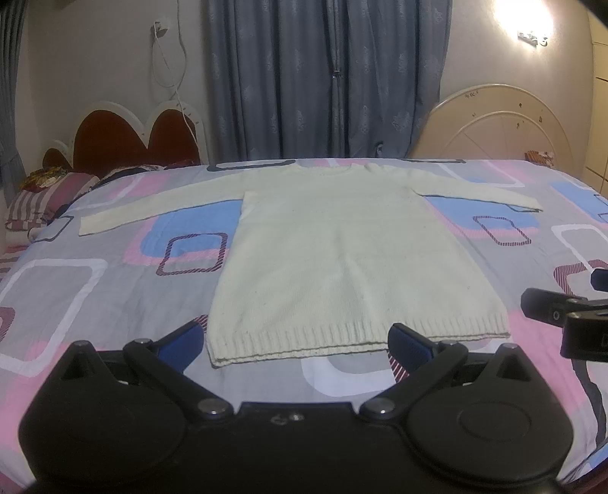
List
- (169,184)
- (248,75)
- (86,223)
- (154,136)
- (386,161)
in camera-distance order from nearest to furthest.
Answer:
(86,223), (169,184), (386,161), (248,75), (154,136)

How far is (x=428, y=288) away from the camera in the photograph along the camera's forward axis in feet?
1.106

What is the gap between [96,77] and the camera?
1.159 metres

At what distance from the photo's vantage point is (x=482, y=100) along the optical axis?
1.308 meters

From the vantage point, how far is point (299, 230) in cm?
46.0

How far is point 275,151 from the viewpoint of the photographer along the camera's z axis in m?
1.492

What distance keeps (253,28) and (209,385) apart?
159.5cm

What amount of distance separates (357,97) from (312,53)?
352mm

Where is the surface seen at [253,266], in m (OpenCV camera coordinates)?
(-0.061, 0.006, 0.388)

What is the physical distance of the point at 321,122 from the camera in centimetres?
145.6

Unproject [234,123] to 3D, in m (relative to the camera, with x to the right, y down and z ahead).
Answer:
(-0.346, -0.760, 1.400)

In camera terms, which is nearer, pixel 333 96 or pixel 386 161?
pixel 386 161

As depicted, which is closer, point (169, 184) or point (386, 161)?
point (169, 184)

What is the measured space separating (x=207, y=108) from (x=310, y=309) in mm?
1506

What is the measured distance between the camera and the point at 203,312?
325 mm

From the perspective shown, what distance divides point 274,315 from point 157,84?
65.30 inches

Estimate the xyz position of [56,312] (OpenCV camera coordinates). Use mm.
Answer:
(-374, 78, 317)

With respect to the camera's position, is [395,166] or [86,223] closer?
[86,223]

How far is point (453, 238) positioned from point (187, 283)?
422mm

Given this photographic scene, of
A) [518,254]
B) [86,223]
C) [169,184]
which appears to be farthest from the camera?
[169,184]

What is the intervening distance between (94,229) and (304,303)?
0.501 m

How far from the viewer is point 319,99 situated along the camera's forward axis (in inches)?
54.35

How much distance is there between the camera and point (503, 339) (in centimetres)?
25.7
